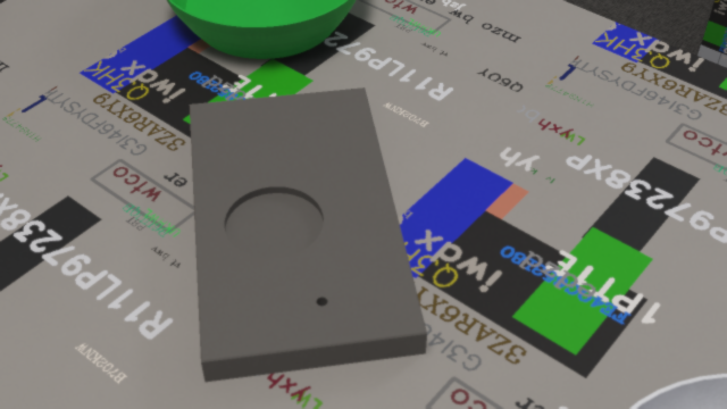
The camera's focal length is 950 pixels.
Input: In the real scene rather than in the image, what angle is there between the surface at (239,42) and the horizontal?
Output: 62 deg.
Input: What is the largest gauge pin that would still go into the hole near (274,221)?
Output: 0.038 m.
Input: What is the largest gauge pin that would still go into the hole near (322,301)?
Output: 0.004 m.
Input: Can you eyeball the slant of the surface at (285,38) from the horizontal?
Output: 65 deg.
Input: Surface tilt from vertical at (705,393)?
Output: 9 deg.
